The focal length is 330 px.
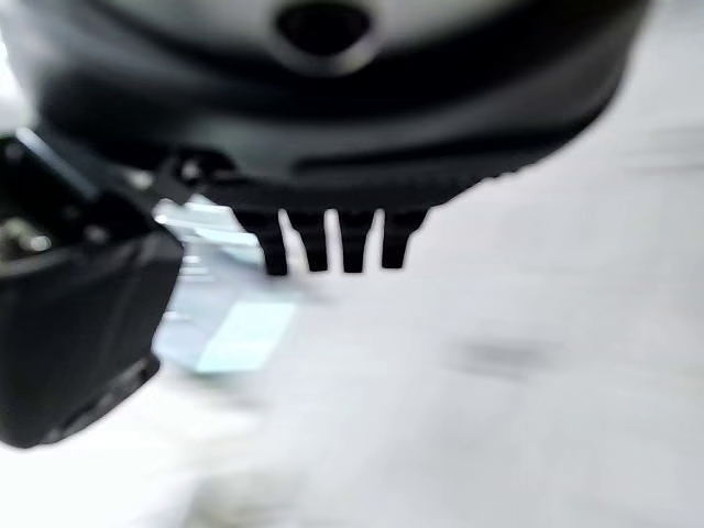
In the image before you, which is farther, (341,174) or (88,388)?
(88,388)

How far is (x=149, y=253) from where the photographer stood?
0.243 ft

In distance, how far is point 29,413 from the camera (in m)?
0.073

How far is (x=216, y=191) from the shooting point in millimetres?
68

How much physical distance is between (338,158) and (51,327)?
65 millimetres

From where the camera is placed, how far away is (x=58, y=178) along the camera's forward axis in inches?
2.57

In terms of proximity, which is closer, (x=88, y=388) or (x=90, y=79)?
(x=90, y=79)

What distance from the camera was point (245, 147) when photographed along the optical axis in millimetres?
54

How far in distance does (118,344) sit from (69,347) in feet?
0.038

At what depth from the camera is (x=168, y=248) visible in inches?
3.13

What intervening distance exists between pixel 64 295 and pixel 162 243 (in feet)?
0.068

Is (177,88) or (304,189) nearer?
(177,88)

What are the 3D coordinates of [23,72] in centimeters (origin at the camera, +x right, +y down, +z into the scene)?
(-4.8, -3.0, 4.7)

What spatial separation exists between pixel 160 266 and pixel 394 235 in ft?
0.236

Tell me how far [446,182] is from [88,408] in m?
0.106

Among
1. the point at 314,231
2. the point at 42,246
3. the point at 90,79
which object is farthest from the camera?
the point at 314,231

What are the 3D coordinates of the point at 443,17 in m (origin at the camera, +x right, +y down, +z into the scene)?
(0.012, -0.032, 0.042)

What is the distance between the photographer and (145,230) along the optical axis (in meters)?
0.071

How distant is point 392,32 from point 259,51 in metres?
0.017

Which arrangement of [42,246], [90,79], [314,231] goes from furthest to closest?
[314,231], [42,246], [90,79]

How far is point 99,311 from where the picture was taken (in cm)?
7.2

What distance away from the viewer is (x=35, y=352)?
6.6 cm

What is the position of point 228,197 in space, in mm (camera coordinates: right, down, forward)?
(-26, -17, 70)
